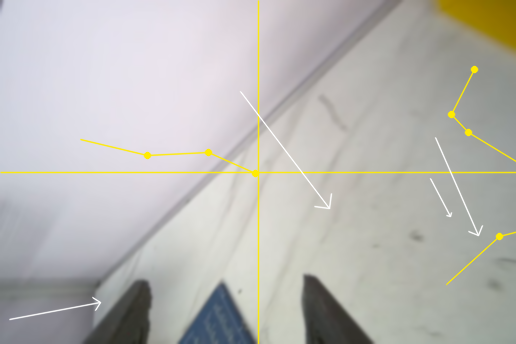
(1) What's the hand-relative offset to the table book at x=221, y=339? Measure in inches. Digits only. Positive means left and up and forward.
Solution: [0, -12, 6]
